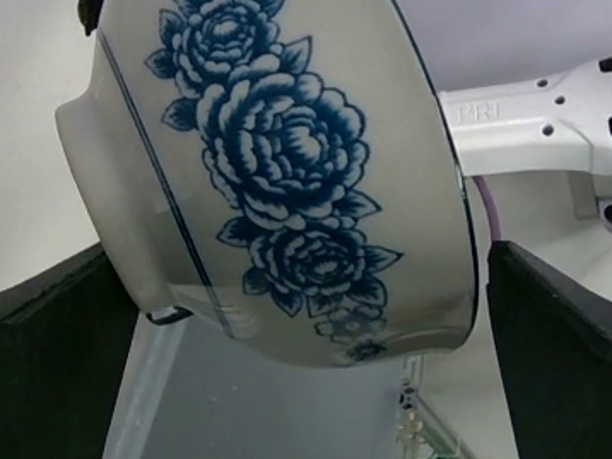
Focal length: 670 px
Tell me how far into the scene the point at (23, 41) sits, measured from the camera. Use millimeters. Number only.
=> 440
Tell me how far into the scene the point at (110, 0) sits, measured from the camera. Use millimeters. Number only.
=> 121
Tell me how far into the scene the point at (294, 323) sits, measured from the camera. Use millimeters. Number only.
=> 123
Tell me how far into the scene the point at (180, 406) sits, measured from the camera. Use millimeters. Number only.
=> 524
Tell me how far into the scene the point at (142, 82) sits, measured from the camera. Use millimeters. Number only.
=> 114
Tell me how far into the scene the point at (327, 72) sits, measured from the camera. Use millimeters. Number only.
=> 102
